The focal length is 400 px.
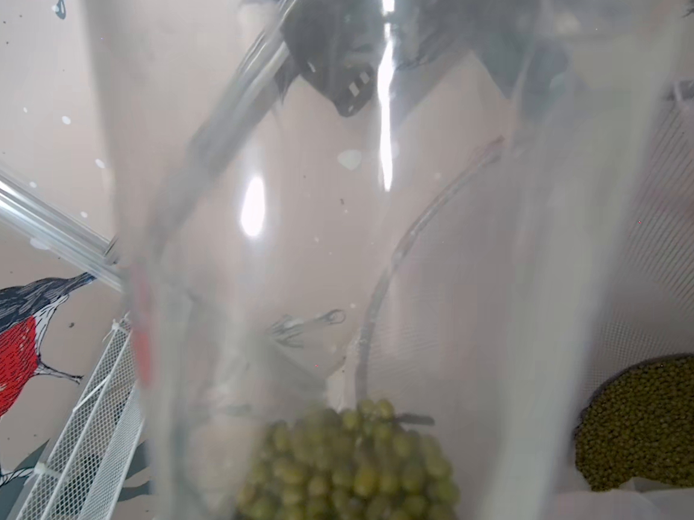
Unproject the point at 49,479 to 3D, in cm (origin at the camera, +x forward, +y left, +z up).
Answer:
(36.7, 28.7, -19.8)

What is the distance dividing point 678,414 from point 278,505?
414 mm

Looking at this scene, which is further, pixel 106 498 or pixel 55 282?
pixel 55 282

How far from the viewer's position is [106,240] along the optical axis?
60.2cm

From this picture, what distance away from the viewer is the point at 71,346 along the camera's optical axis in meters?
0.504

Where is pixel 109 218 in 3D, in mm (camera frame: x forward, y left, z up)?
(586, 357, 58)

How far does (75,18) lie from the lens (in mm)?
463

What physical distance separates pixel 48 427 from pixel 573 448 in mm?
544

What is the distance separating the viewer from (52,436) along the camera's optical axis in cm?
42.7

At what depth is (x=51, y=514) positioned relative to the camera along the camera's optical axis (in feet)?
1.133

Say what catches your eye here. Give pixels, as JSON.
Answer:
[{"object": "beans", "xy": [346, 511]}]

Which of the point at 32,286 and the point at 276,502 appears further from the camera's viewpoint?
the point at 32,286

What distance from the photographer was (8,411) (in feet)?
1.356

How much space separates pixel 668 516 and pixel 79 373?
57.5 cm

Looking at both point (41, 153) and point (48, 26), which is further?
point (41, 153)

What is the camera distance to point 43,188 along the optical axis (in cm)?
55.2

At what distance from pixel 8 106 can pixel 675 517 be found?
27.48 inches

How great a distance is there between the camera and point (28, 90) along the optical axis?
49.1cm
